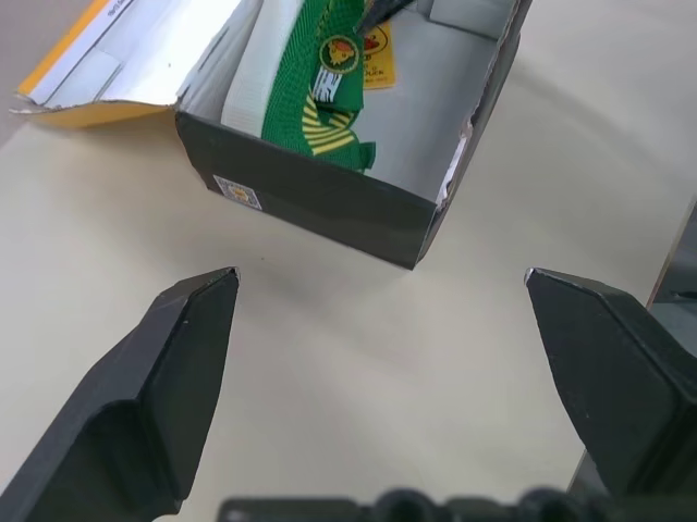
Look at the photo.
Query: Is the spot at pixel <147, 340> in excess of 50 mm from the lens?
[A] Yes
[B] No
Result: [A] Yes
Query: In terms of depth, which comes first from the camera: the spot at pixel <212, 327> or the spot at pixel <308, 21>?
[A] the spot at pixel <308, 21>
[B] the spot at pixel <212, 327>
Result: [B] the spot at pixel <212, 327>
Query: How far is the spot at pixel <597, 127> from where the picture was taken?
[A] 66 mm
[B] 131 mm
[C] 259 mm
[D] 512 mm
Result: [C] 259 mm
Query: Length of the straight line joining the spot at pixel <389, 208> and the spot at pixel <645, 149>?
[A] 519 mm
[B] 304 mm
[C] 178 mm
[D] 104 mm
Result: [C] 178 mm
